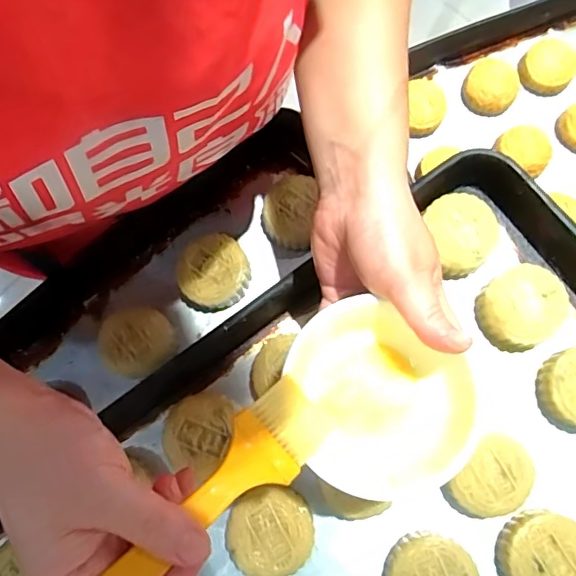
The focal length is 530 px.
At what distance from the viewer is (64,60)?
7.72 inches

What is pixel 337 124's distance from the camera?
31.4 centimetres

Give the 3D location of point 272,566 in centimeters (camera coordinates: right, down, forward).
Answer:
(-1.0, 19.2, 35.9)

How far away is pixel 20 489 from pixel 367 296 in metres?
0.199

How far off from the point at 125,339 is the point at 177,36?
11.21 inches

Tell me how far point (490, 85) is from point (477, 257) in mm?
366

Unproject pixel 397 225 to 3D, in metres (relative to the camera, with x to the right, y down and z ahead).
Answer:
(0.061, -0.034, 0.295)

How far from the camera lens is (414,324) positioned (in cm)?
29.0

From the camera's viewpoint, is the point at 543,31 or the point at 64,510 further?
the point at 543,31

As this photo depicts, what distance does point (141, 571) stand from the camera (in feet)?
0.752

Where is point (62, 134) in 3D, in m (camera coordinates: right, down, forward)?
(-0.094, -0.064, 0.223)

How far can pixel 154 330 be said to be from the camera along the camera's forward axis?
440 millimetres

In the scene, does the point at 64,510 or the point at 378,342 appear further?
the point at 378,342

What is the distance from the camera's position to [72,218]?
0.280 meters

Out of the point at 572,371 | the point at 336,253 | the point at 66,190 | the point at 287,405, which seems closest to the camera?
the point at 66,190

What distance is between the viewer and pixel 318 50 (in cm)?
31.8

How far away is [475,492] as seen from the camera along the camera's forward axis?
0.373 meters

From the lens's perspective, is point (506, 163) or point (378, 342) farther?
point (506, 163)

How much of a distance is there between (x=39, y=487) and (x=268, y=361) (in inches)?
7.71

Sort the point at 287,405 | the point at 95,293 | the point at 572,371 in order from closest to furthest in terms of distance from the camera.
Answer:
1. the point at 287,405
2. the point at 572,371
3. the point at 95,293

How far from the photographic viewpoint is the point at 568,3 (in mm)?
726

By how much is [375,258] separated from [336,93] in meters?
0.103

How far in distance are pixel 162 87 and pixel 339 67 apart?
128mm
